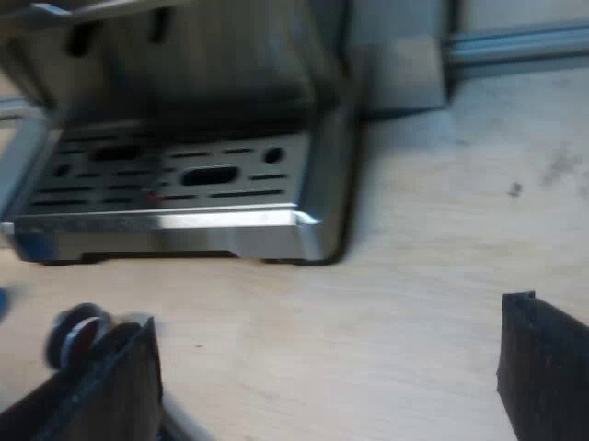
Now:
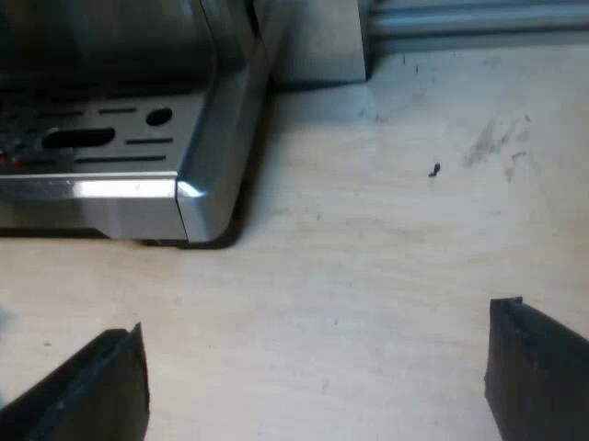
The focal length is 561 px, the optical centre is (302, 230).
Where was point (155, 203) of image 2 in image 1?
[277, 229]
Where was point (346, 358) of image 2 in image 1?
[446, 357]
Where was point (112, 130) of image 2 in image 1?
[236, 168]
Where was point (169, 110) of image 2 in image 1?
[281, 149]
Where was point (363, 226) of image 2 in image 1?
[452, 242]
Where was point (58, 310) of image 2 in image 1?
[201, 318]
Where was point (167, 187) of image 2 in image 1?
[287, 217]
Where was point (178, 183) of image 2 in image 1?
[296, 212]
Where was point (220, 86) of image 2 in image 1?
[322, 126]
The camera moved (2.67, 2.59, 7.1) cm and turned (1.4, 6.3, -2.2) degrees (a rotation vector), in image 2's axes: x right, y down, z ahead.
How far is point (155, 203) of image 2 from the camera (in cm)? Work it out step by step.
Same point in image 1: (277, 229)
Lens distortion: small
Corrected for the turn = (277, 229) rotated by (-1.4, -6.3, 2.2) degrees = (214, 241)
Parallax in x = 214 - 155 = 59 px
Pixels from centre = 214 - 302 = -88 px
Depth = (focal length * move right - pixels from centre * move ahead) / parallax = (561 * 2.67 - (-88) * 7.1) / 59 = (1497.87 - (-624.8)) / 59 = 2122.67 / 59 = 36.0 cm
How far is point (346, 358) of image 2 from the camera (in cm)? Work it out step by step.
Same point in image 1: (446, 357)
Lens distortion: small
Corrected for the turn = (446, 357) rotated by (-1.4, -6.3, 2.2) degrees = (377, 373)
Parallax in x = 377 - 346 = 31 px
Pixels from centre = 377 - 302 = 75 px
Depth = (focal length * move right - pixels from centre * move ahead) / parallax = (561 * 2.67 - 75 * 7.1) / 31 = (1497.87 - 532.5) / 31 = 965.37 / 31 = 31.1 cm
